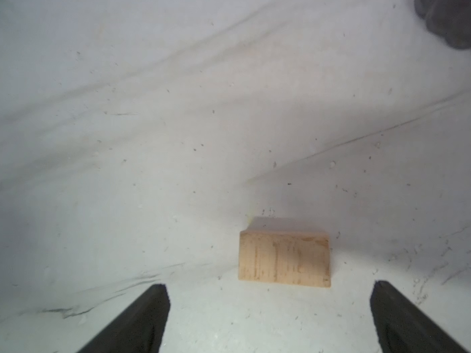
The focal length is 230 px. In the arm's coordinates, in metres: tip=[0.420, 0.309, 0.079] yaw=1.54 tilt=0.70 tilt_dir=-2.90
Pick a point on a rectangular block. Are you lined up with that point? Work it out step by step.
Rectangular block: at (284, 260)
Spot straight below the gripper: (285, 270)
Gap right in the picture ≈ 0.000 m
Gap up in the picture ≈ 0.005 m
Picture right, in the arm's axes = (cos(yaw), sin(yaw)) = (cos(1.54), sin(1.54)) = (0.031, 1.000)
Picture up, in the arm's axes = (-sin(yaw), cos(yaw)) = (-1.000, 0.031)
Move = gap right * picture right + gap up * picture up = 0.000 * (0.031, 1.000) + 0.005 * (-1.000, 0.031) = (-0.005, 0.000) m
Target = tip + move = (0.420, 0.309) + (-0.005, 0.000) = (0.415, 0.309) m
Distance to move = sqrt((-0.005)^2 + 0.000^2) = 0.005 m
Lined up (within 0.02 m)? 0.005 < 0.02, so yes
